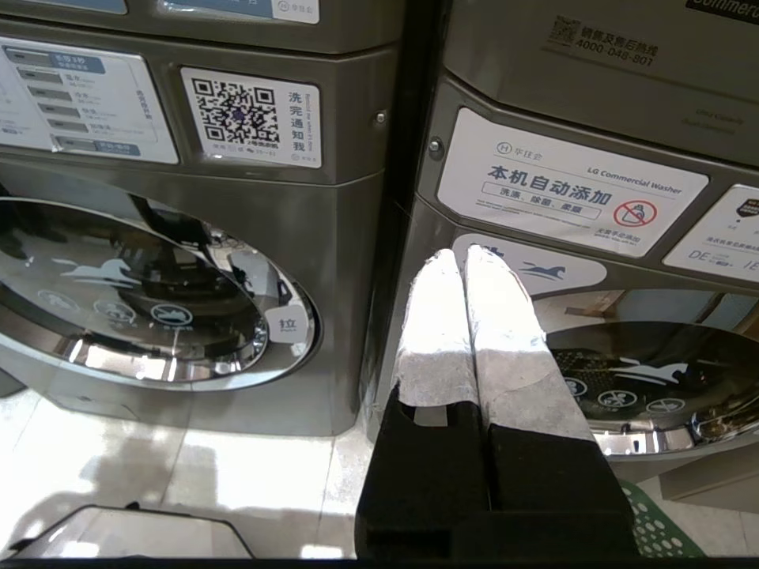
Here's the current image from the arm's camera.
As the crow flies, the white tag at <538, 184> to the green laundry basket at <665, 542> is 831 millimeters.
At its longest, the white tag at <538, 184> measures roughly 188 millimeters.
